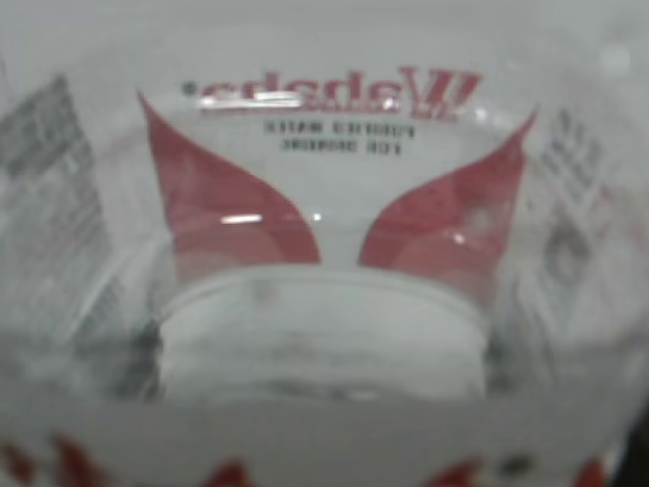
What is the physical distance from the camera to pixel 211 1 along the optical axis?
31.5 cm

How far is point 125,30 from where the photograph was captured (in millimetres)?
331

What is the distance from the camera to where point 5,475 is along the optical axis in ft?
0.226

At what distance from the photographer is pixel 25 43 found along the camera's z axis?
349 millimetres

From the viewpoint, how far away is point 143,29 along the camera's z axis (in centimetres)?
32.9
